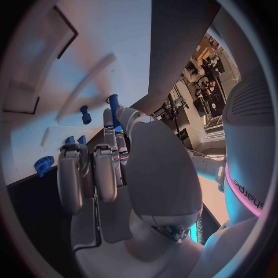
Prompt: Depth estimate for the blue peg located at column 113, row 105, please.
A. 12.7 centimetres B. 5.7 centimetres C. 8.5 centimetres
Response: A. 12.7 centimetres

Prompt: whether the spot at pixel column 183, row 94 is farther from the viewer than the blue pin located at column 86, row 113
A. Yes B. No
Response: A. Yes

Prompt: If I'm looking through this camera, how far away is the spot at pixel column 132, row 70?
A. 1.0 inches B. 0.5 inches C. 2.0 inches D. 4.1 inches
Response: D. 4.1 inches

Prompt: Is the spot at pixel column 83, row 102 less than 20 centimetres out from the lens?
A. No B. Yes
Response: B. Yes

